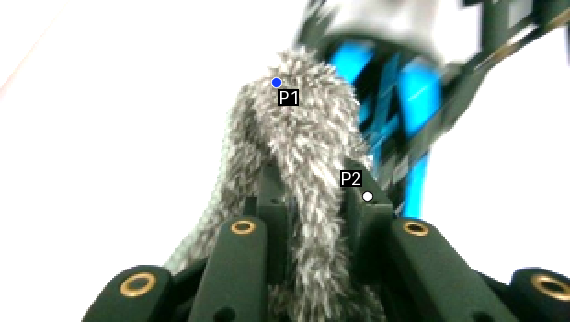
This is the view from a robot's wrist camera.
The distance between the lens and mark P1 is 92 mm.
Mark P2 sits 74 mm from the camera.
